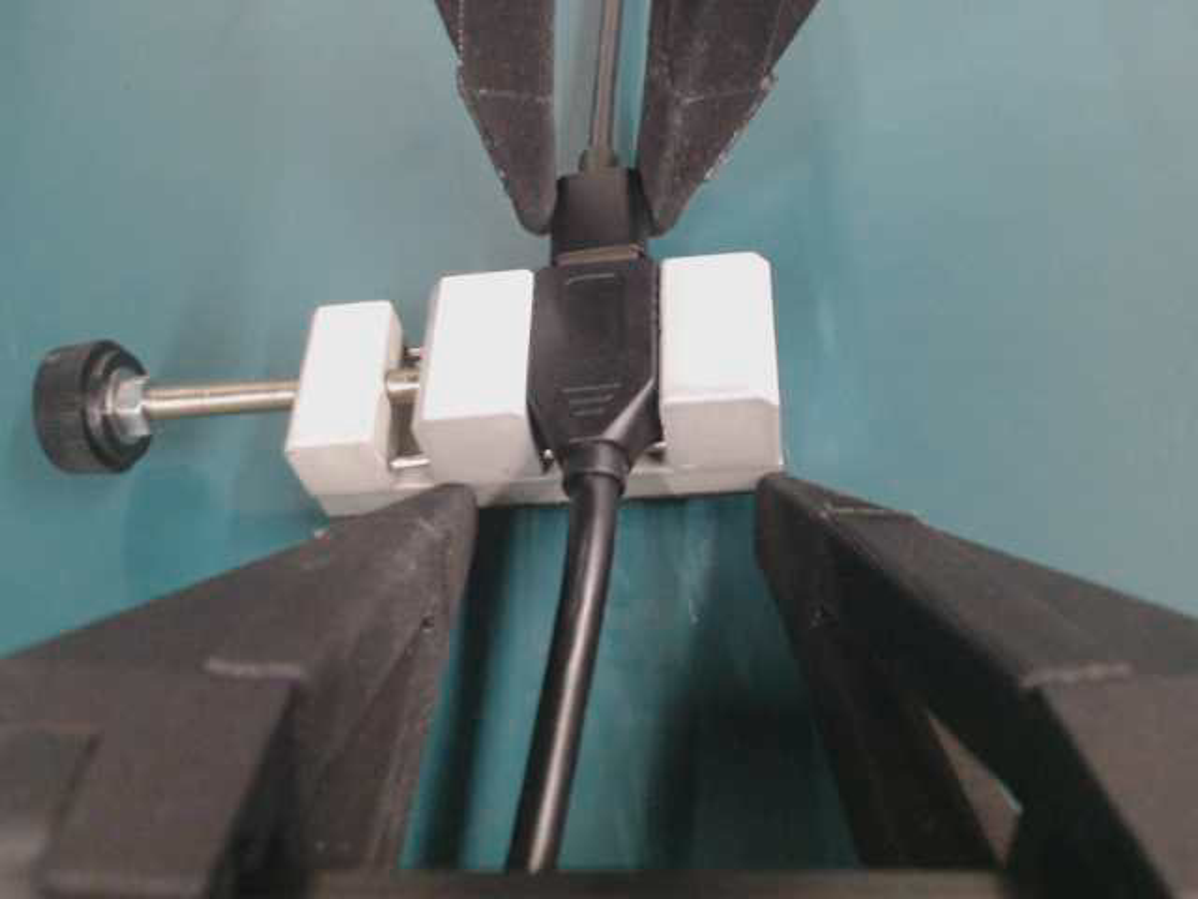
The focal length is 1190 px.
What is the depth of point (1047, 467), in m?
0.170
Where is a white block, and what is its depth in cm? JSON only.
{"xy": [339, 448], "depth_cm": 15.1}
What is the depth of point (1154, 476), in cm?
16.7
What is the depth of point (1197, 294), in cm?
17.9
